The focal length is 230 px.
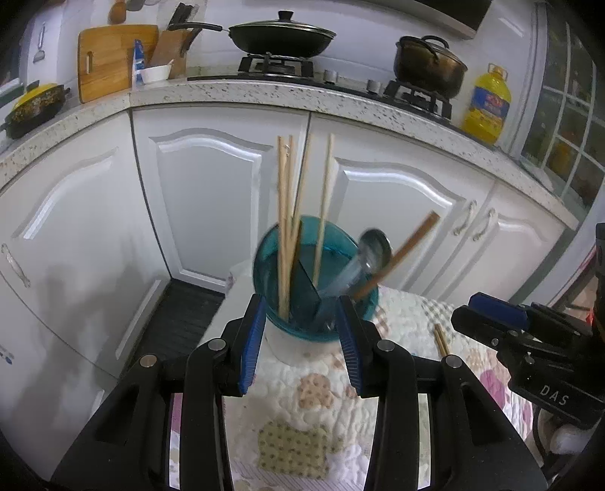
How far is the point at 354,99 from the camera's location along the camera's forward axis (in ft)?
1.082

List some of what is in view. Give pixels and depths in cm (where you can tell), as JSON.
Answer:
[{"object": "pot", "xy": [429, 64]}, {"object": "speckled counter", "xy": [264, 94], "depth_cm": 34.5}, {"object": "wok", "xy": [281, 36]}, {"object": "teal-rimmed utensil holder", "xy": [315, 302], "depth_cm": 23.5}, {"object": "quilted cloth", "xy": [302, 407], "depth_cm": 22.0}, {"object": "oil bottle", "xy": [485, 103]}]

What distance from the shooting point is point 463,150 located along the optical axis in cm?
34.0

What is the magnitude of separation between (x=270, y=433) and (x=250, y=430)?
0.075 feet

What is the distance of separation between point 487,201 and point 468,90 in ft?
2.037

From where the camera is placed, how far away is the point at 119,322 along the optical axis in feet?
1.727

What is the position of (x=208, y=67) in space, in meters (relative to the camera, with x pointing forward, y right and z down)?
(0.739, -0.400, -0.788)

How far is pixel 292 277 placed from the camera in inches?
9.87

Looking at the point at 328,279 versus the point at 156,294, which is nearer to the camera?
the point at 328,279

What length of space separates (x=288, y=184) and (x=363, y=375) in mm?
182

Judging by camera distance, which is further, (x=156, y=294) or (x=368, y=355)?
(x=156, y=294)

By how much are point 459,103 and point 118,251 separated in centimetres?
133.0

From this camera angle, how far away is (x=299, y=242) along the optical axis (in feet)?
0.794

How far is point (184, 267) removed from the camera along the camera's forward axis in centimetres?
78.2

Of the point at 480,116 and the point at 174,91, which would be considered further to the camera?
the point at 480,116

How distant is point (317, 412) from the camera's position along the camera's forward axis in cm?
21.7

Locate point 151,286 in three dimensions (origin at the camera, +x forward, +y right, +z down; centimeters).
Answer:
(70.5, -52.7, 14.2)

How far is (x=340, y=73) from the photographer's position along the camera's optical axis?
72.4 cm
